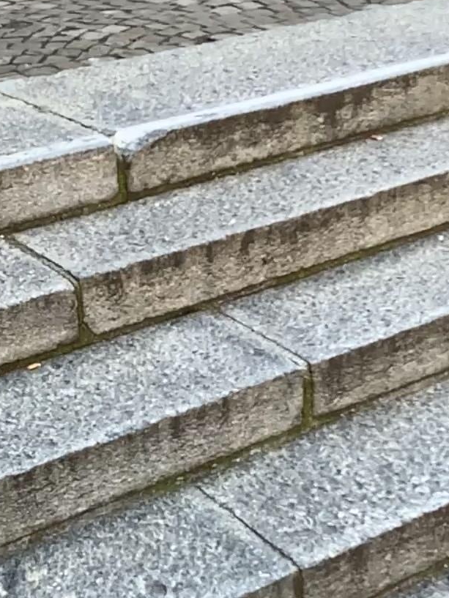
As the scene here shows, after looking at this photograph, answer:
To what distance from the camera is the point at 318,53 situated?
11.1 ft

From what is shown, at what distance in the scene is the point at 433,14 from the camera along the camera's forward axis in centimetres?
373

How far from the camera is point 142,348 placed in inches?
90.9

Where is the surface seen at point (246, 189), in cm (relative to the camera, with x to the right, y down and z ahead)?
(5, -25, 272)

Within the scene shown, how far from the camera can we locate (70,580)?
1880 millimetres

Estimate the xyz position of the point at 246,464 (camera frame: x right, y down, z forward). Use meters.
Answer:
(0.04, 0.31, 2.19)

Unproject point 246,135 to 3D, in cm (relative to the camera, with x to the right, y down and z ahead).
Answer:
(5, -40, 288)

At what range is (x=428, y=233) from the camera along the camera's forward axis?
9.22 ft

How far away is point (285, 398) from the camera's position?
2.26 metres

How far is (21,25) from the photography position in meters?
3.83

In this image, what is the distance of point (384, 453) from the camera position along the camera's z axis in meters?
2.24

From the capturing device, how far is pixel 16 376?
2202mm
